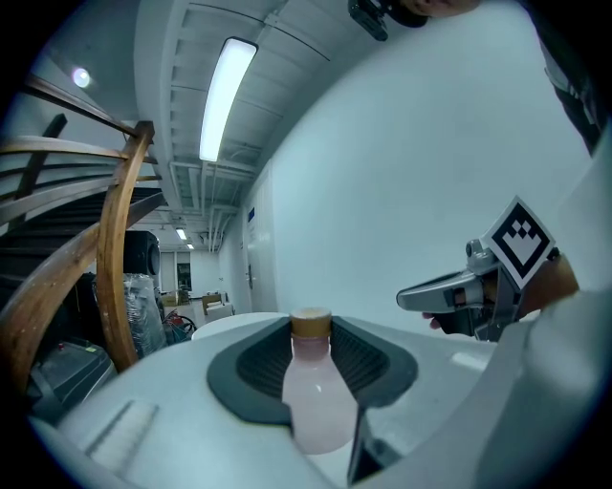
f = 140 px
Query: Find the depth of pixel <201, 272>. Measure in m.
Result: 3.433 m
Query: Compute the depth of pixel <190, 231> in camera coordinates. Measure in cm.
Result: 296.8 cm
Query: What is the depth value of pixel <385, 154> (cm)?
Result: 45.1 cm
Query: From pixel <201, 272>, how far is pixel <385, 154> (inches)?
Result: 178.7 in
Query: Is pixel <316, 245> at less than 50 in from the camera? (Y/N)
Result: Y
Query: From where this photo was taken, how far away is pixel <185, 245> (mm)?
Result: 3212 mm
